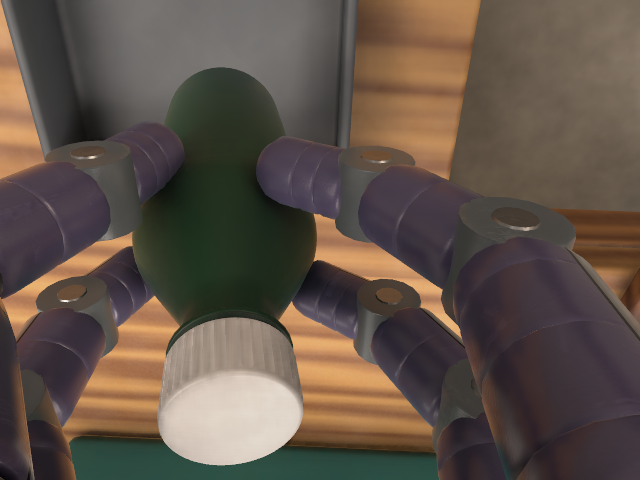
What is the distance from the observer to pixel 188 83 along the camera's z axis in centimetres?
23.1

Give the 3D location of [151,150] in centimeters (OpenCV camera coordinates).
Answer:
(-4.5, -2.4, 12.6)

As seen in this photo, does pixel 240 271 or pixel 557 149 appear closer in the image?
pixel 240 271

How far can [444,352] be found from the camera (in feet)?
0.392

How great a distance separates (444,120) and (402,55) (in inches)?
2.42

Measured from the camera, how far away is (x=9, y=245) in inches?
3.46

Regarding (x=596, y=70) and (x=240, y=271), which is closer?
(x=240, y=271)

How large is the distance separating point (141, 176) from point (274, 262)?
0.135 feet

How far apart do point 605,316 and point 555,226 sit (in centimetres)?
2.7

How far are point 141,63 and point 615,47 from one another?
118.6 centimetres

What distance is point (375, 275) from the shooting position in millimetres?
449

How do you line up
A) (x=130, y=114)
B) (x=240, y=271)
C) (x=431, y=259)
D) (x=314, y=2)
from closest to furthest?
(x=431, y=259)
(x=240, y=271)
(x=314, y=2)
(x=130, y=114)

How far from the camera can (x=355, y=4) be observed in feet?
0.923

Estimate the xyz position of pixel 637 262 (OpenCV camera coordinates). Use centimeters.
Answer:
(30.5, 2.2, 45.1)

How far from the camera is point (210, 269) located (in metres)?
0.119

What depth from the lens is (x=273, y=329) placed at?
0.105 meters

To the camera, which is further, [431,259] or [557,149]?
[557,149]

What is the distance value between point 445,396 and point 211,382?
55mm

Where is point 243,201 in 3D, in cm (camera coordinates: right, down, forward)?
(-2.1, -1.1, 13.1)

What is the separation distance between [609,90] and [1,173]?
4.253 feet

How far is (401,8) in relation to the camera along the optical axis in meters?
0.335

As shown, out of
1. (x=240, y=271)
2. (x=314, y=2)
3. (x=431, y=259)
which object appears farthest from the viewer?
(x=314, y=2)

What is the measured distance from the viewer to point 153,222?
13.4 centimetres
